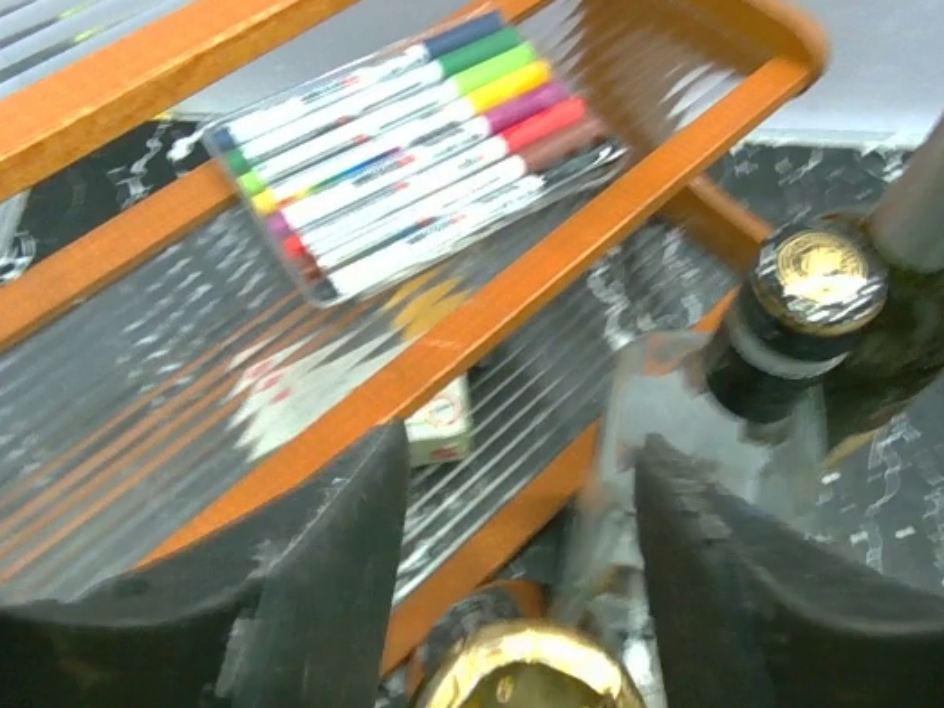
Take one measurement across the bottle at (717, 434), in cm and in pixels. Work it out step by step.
Real size ~ 7.0 cm
Endpoints: (609, 398), (819, 469)
Size in the image = sqrt((819 - 609)**2 + (469 - 398)**2) = 222 px
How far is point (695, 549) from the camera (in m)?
0.09
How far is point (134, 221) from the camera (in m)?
0.31
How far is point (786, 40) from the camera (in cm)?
37.1
